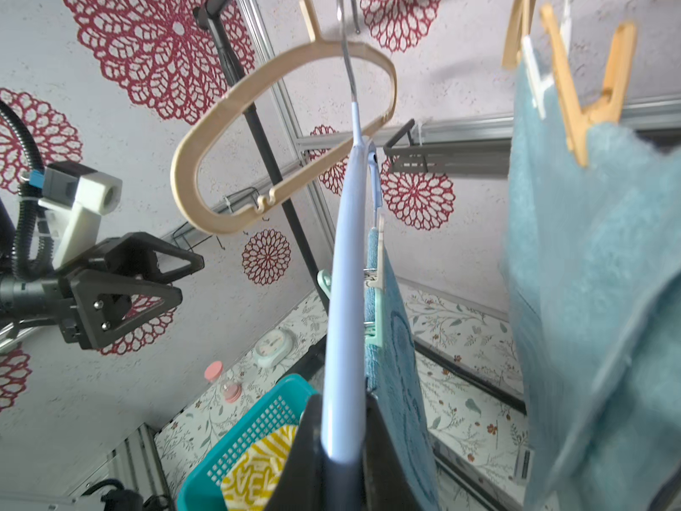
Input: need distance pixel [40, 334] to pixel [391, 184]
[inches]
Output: 32.8 in
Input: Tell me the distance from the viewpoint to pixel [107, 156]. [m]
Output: 0.608 m
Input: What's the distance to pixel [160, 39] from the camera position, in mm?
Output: 625 mm
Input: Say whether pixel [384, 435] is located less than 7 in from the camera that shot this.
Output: yep
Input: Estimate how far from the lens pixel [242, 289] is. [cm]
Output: 88.2 cm
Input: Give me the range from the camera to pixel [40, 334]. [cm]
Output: 59.7 cm
